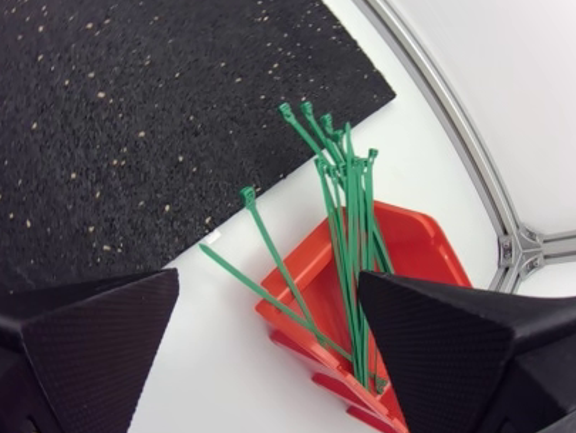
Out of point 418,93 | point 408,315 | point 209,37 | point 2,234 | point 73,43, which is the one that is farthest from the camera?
point 418,93

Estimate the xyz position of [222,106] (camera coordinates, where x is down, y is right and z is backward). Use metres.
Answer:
(-0.109, -0.065, -0.303)

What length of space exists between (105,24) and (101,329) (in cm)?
33.4

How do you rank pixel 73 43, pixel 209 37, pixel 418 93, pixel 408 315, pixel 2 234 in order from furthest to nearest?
pixel 418 93 > pixel 209 37 > pixel 73 43 > pixel 2 234 > pixel 408 315

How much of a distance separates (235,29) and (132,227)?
24.4cm

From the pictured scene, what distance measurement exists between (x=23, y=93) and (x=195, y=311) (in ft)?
0.888

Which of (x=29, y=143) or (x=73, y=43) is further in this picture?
(x=73, y=43)

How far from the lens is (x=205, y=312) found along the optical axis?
0.283m

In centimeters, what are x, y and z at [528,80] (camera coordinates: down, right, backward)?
(-19.0, 35.9, -34.8)

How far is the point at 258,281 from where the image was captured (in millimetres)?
309

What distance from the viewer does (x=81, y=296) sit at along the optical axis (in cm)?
5.6

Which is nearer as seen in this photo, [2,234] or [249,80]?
[2,234]

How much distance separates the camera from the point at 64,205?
9.05 inches

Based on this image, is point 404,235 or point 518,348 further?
point 404,235

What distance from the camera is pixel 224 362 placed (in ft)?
0.929

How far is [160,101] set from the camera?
10.90 inches

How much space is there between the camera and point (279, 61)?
33.9cm

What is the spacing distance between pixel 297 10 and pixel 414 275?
35.2 cm

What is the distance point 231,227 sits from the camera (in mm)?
304

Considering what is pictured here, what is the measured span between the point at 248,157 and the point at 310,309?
16.7 centimetres

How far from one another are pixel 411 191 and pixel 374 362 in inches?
8.87

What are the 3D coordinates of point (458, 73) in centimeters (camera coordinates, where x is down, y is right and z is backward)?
(-22.5, 28.0, -43.4)

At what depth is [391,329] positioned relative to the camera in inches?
3.50
